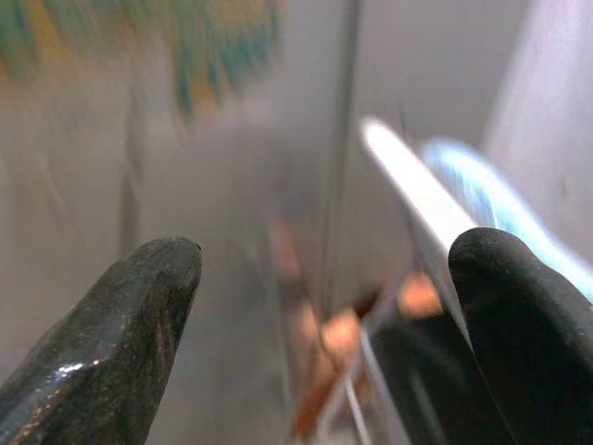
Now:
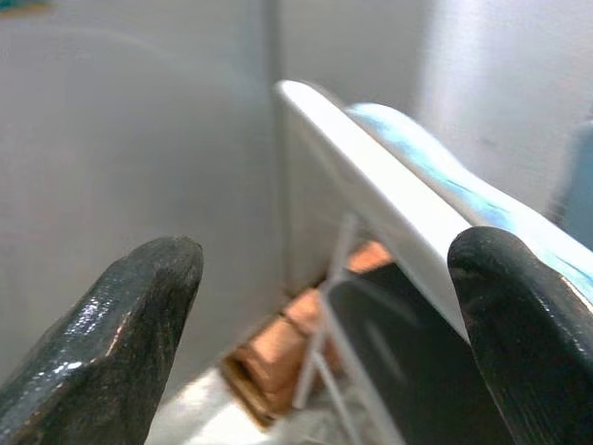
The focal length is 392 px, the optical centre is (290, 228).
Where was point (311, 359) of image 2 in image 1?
[341, 389]
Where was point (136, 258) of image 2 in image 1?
on the gripper
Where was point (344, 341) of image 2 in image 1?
[384, 393]
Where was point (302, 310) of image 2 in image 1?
[337, 336]
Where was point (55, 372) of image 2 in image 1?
on the gripper
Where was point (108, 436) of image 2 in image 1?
on the gripper
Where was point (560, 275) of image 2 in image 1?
on the gripper
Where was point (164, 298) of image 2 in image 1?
on the gripper
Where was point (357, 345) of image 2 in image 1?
[399, 400]
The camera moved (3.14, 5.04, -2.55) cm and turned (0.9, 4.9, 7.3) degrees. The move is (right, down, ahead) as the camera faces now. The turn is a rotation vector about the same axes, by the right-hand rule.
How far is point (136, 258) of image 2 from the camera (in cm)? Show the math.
Same point in image 1: it moves with the camera, so can't triangulate
Depth ≈ 7.7 cm
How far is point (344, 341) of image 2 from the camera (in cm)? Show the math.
Same point in image 1: (384, 393)
Lens distortion: small
With the camera's turn undone = (384, 393) rotated by (-0.9, -4.9, -7.3) degrees = (370, 386)
Shift in y = 386 − 341 = 45 px
Pixels from centre = 386 − 228 = 158 px
Depth = (focal length × move down − pixels from centre × move ahead) ÷ shift = (392 × 5.04 − 158 × (-2.55)) ÷ 45 = (1975.68 − (-402.9)) ÷ 45 = 2378.58 ÷ 45 = 52.9 cm
